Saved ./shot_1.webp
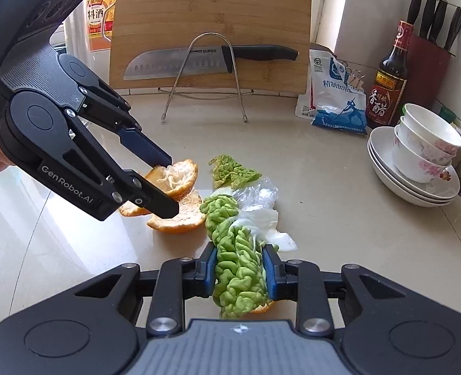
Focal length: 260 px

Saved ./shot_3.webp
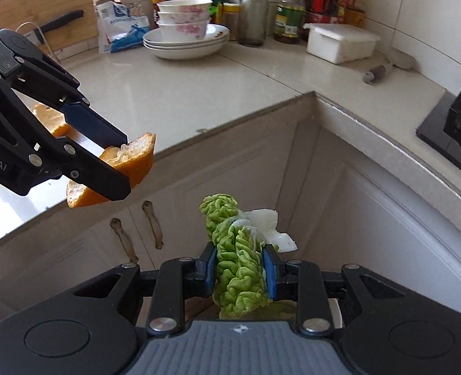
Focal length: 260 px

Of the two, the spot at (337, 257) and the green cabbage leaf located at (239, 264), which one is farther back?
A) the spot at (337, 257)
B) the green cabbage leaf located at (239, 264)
A

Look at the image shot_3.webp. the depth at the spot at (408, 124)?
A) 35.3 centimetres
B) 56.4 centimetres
A

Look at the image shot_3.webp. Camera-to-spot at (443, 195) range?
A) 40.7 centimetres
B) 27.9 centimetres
B

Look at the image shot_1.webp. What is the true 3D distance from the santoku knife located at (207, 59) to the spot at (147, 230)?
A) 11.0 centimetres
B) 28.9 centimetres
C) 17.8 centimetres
B

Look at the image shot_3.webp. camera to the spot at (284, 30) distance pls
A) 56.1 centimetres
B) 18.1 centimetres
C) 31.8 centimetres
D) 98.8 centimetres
A

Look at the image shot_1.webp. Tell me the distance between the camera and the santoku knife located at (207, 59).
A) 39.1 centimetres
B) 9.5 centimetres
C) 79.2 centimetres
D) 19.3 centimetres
A

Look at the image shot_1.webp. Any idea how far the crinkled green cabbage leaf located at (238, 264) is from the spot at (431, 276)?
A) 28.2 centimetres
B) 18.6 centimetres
A

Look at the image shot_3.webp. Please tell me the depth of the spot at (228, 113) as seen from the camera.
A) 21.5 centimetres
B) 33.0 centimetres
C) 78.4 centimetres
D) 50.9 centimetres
B

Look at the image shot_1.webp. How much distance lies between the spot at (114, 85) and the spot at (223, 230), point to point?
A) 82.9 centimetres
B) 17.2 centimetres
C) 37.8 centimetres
C

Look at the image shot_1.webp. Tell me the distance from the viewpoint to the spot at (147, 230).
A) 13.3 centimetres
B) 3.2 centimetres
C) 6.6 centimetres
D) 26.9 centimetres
D

